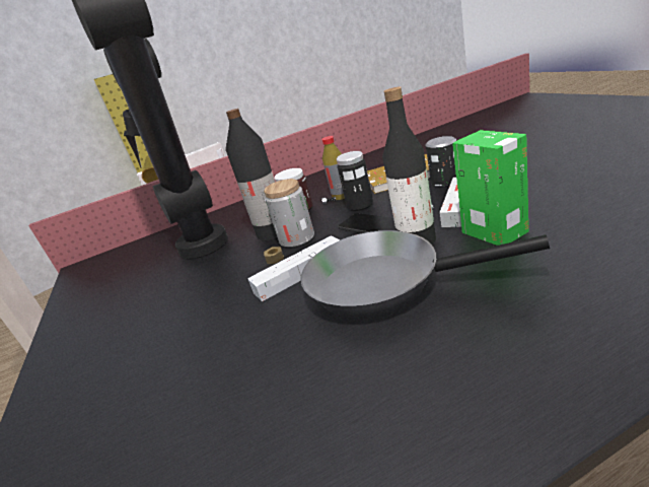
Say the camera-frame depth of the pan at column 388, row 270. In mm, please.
774
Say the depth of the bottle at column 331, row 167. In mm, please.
1115
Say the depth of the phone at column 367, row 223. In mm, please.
960
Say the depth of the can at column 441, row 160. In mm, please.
1022
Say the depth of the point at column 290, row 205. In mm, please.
913
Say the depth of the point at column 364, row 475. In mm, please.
444
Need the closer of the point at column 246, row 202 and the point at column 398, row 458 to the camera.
point at column 398, row 458
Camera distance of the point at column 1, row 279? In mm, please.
1490
